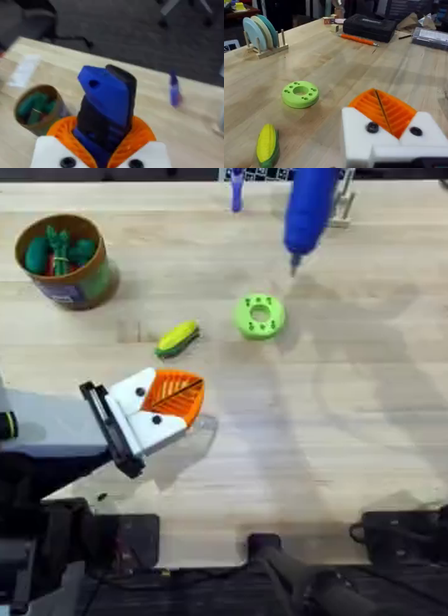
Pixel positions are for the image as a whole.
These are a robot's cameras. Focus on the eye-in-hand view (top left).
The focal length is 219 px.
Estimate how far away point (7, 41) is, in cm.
178.8
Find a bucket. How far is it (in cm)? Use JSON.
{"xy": [38, 107], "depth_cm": 62.3}
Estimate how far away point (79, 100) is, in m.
0.687
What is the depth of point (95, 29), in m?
2.425
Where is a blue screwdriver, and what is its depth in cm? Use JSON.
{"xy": [106, 102], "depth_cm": 15.8}
